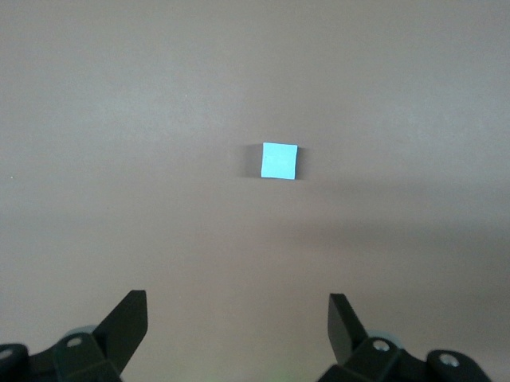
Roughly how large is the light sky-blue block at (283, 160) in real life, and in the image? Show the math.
Physical size: about 5.8 cm
Edges: (262, 159), (296, 162)
Size in pixels = sqrt((296 - 262)^2 + (162 - 159)^2) = 34 px
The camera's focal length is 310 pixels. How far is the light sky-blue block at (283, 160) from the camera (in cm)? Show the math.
Distance from the camera = focal length * physical size / size in pixels = 310 * 5.8 / 34 = 52.9 cm
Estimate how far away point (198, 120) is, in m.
0.59
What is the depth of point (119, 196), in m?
0.61
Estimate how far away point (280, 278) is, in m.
0.64
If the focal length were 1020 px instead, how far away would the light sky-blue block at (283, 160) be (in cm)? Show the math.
Distance from the camera = focal length * physical size / size in pixels = 1020 * 5.8 / 34 = 174.0 cm
